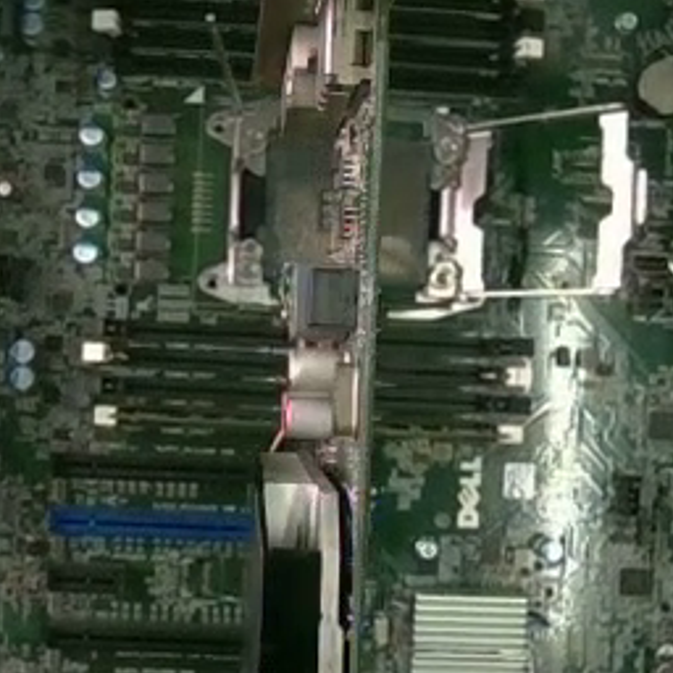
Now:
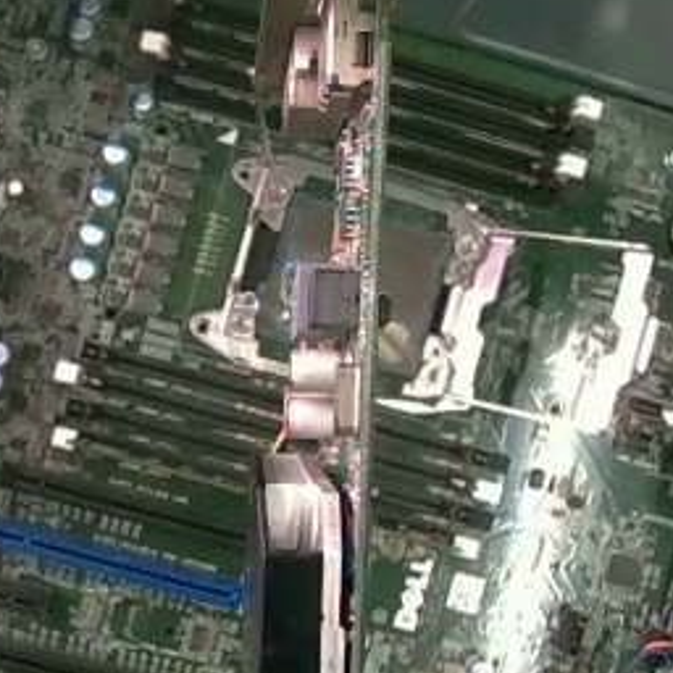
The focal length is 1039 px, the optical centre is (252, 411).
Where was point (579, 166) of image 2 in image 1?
[536, 47]
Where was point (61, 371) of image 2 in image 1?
[89, 352]
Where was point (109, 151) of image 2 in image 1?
[84, 134]
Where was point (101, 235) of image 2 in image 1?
[95, 216]
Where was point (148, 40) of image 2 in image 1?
[98, 19]
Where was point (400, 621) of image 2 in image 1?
[463, 521]
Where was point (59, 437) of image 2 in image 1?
[100, 415]
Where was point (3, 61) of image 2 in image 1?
out of view
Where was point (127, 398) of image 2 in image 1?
[155, 366]
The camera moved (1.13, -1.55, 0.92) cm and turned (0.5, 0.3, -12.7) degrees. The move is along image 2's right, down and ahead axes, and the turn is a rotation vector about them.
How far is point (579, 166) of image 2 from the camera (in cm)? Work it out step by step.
Match in image 1: (536, 47)
Lens distortion: small
Without the rotation = (536, 47) rotated by (-0.5, -0.3, 12.7) degrees = (601, 128)
Disparity in y = 128 - 166 = -38 px
Pixels from centre = 128 - 411 = -283 px
Depth = (focal length · move down - pixels from centre · move ahead) / disparity = (1039 · (-1.55) - (-283) · 0.92) / (-38) = (-1610.45 - (-260.36)) / (-38) = -1350.09 / (-38) = 35.5 cm
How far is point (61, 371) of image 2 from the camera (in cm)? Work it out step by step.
Match in image 1: (89, 352)
Lens distortion: small
Without the rotation = (89, 352) rotated by (-0.5, -0.3, 12.7) degrees = (100, 326)
Disparity in y = 326 - 371 = -45 px
Pixels from centre = 326 - 411 = -85 px
Depth = (focal length · move down - pixels from centre · move ahead) / disparity = (1039 · (-1.55) - (-85) · 0.92) / (-45) = (-1610.45 - (-78.2)) / (-45) = -1532.25 / (-45) = 34.0 cm
